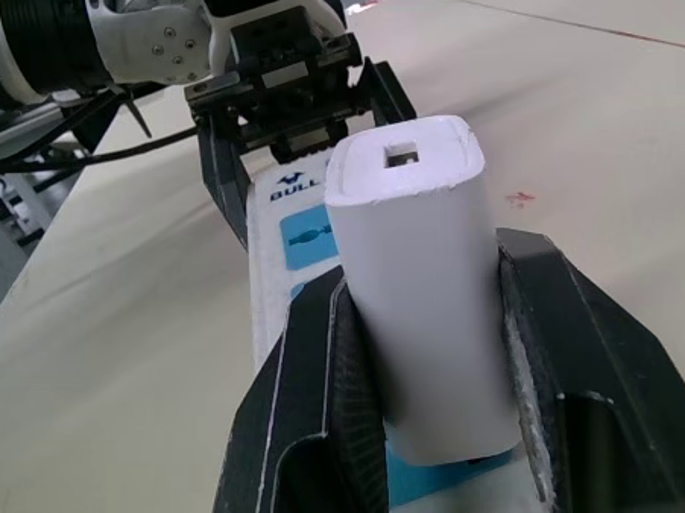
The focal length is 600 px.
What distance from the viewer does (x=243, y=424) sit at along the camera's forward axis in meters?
0.066

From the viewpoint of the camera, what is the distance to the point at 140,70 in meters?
0.291

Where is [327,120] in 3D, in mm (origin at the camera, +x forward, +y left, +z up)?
(244, 6, 56)

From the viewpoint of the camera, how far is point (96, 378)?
0.745ft

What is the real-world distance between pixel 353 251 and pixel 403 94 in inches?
6.64

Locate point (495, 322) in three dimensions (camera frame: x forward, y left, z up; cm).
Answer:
(8.1, -2.1, -0.9)

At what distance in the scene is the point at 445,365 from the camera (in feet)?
0.266

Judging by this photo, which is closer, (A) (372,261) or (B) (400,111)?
(A) (372,261)

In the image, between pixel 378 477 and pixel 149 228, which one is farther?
pixel 149 228

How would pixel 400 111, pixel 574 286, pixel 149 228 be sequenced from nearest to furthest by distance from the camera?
pixel 574 286 → pixel 400 111 → pixel 149 228

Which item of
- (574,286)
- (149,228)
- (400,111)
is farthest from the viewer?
(149,228)

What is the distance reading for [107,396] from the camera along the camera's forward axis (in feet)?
0.701

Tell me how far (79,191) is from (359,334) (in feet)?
1.359

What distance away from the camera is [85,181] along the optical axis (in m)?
0.459

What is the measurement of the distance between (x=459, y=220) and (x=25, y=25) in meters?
0.279

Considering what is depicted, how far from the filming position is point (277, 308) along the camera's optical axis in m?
0.126

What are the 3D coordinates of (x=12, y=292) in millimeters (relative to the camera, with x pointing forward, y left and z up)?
(319, 171, -18)

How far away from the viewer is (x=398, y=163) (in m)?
0.088

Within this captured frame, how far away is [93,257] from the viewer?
32.4 centimetres

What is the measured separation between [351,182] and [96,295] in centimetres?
24.1

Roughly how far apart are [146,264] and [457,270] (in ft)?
0.810

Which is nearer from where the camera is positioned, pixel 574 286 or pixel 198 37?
pixel 574 286

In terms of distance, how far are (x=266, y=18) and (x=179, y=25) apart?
0.068 metres
